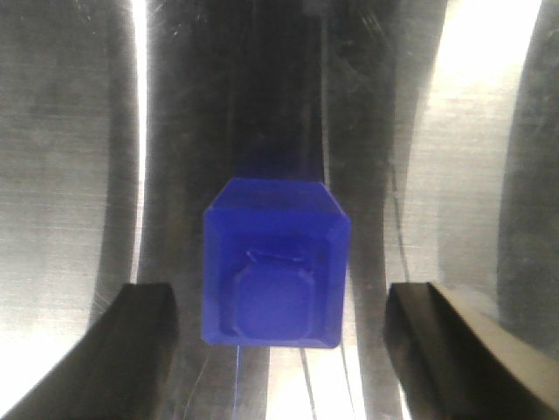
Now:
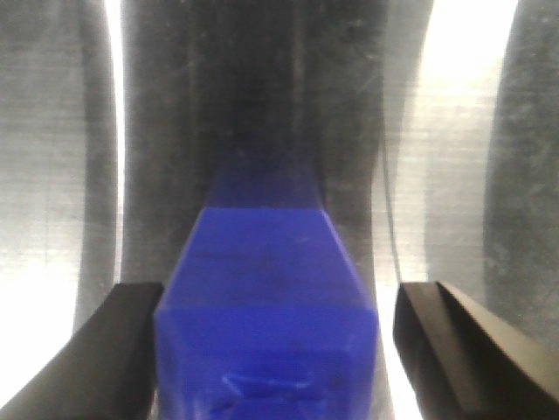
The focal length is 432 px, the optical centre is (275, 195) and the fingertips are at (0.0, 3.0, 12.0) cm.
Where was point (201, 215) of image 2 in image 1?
[229, 182]
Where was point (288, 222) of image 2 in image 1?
[294, 187]
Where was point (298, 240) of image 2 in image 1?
[300, 191]
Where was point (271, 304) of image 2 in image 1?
[277, 211]
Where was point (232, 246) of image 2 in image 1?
[251, 193]
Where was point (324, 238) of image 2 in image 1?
[320, 192]
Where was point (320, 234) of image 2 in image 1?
[318, 190]
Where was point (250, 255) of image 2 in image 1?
[264, 196]
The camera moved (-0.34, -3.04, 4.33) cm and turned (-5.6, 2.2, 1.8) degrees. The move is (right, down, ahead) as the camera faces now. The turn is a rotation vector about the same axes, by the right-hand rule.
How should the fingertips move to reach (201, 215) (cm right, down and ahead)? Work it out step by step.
Match in image 1: (229, 182)
Lens distortion: small
With the camera's turn undone = (229, 182) rotated by (5.6, -2.2, -1.8) degrees = (211, 141)
Parallax in y = 141 - 215 = -74 px
Pixels from centre = 141 - 195 = -54 px
Depth = (focal length * move down - pixels from centre * move ahead) / parallax = (432 * (-3.04) - (-54) * 4.33) / (-74) = (-1313.28 - (-233.82)) / (-74) = -1079.46 / (-74) = 14.6 cm
Right of the camera = (x - centre x) * depth / focal length = (201 - 275) * 14.6 / 432 = -2.5 cm
Down from the camera = (y - centre y) * depth / focal length = (215 - 195) * 14.6 / 432 = 0.7 cm
From the fingertips = (right, down, depth) - fingertips = (-2.5, 0.7, 14.6) - (0.0, 3.0, 12.0) = (-2.5, -2.3, 2.6) cm
Between the fingers? no
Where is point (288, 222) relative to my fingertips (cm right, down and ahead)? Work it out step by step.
Match in image 1: (294, 187)
Lens distortion: small
With the camera's turn undone = (294, 187) rotated by (5.6, -2.2, -1.8) degrees = (277, 144)
Parallax in y = 144 - 222 = -78 px
Pixels from centre = 144 - 195 = -51 px
Depth = (focal length * move down - pixels from centre * move ahead) / parallax = (432 * (-3.04) - (-51) * 4.33) / (-78) = (-1313.28 - (-220.83)) / (-78) = -1092.45 / (-78) = 14.0 cm
Right of the camera = (x - centre x) * depth / focal length = (288 - 275) * 14.0 / 432 = 0.4 cm
Down from the camera = (y - centre y) * depth / focal length = (222 - 195) * 14.0 / 432 = 0.9 cm
From the fingertips = (right, down, depth) - fingertips = (0.4, 0.9, 14.0) - (0.0, 3.0, 12.0) = (0.4, -2.1, 2.0) cm
Between the fingers? no
